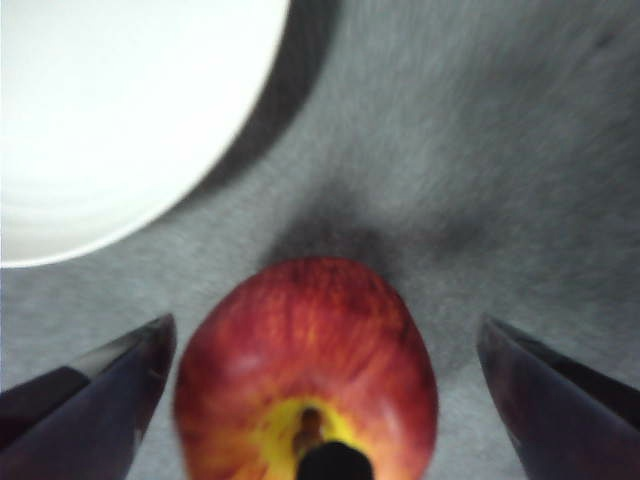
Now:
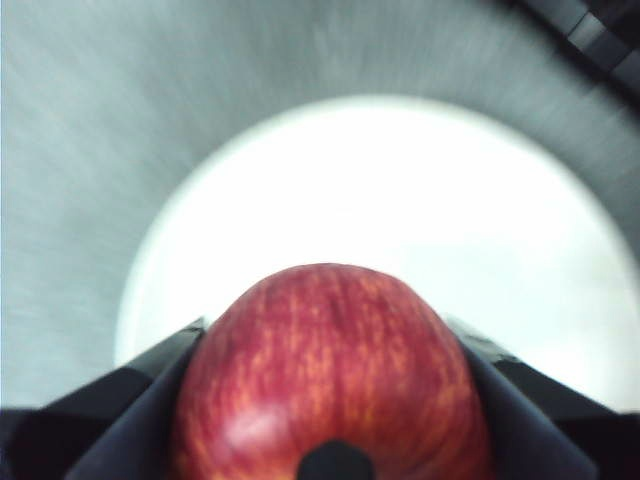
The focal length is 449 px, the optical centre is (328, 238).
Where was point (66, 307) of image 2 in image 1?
out of view
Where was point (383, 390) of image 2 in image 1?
moved
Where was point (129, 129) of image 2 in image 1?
out of view
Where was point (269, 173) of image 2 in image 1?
out of view
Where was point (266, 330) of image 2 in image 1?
moved
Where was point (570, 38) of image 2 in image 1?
out of view
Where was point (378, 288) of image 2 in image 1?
moved
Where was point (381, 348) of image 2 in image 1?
moved
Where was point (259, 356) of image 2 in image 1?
moved
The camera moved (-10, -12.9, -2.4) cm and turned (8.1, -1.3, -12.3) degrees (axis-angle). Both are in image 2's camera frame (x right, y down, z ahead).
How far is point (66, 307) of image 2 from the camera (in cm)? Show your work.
Same point in image 1: out of view, so can't triangulate
Depth by eye ≈ 22.2 cm
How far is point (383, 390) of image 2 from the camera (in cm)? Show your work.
Same point in image 1: it moved, so can't triangulate
Depth by eye ≈ 7.9 cm
